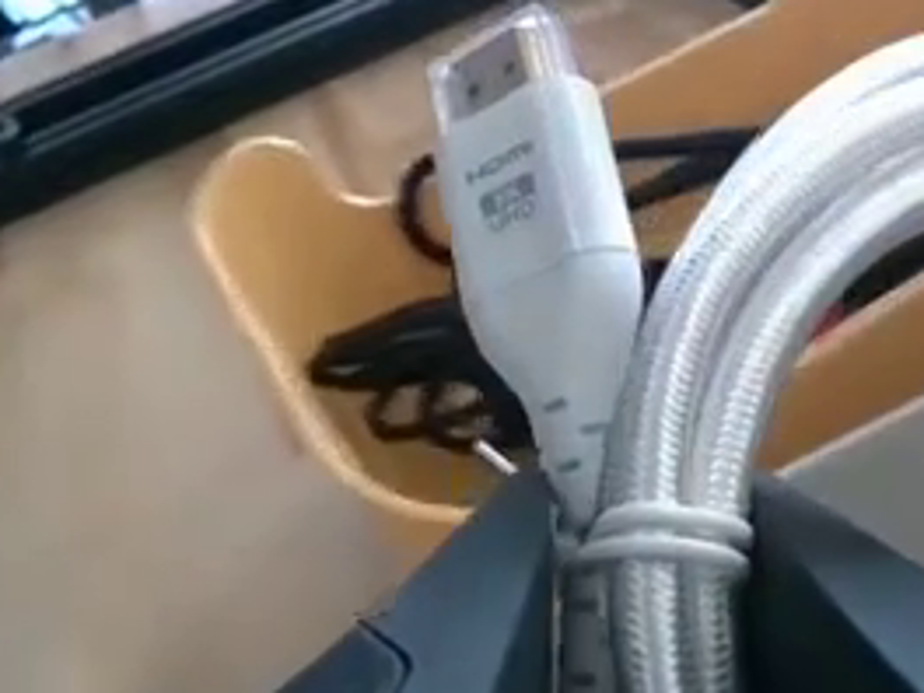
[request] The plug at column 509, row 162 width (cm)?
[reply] 1.9 cm
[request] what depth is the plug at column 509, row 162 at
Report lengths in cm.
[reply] 11.8 cm
